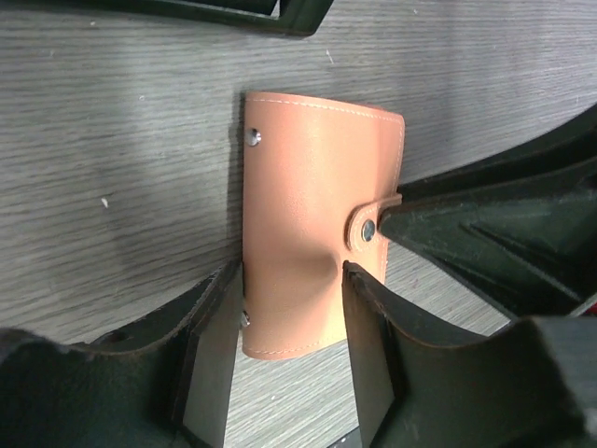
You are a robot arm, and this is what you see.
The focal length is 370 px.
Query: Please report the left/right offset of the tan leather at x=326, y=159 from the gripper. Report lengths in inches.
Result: Roughly 0.6 inches to the right.
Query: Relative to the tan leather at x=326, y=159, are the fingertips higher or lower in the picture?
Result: The fingertips are lower in the picture.
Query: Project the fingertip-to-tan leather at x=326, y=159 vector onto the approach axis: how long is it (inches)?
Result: The tan leather at x=326, y=159 is 1.1 inches ahead.
